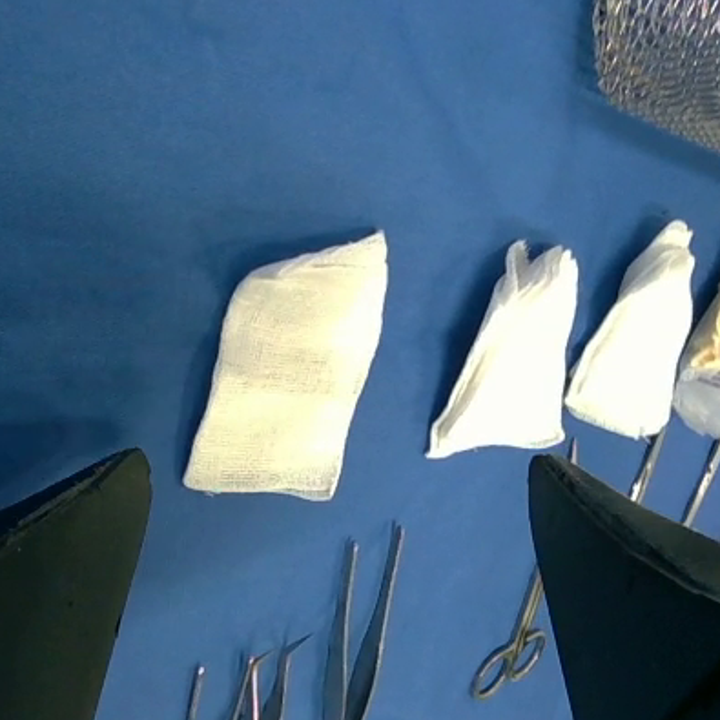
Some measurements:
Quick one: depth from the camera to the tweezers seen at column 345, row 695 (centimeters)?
~25.0 centimeters

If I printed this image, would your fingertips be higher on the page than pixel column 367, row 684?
yes

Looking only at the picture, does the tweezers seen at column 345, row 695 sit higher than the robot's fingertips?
no

